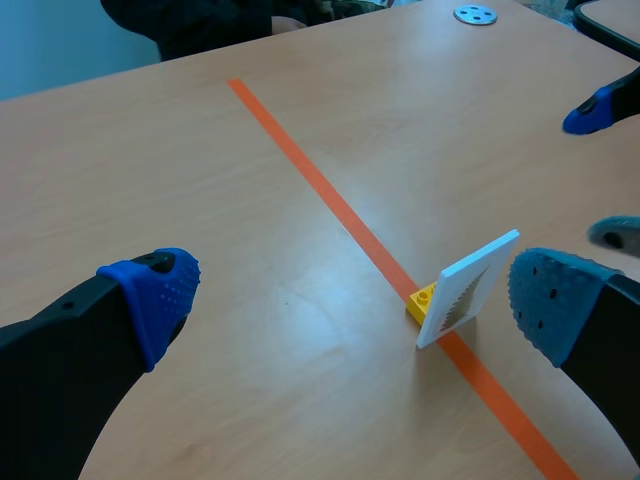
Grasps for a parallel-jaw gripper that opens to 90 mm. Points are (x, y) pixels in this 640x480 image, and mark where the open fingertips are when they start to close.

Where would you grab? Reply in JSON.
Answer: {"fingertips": [[457, 252], [485, 305]]}

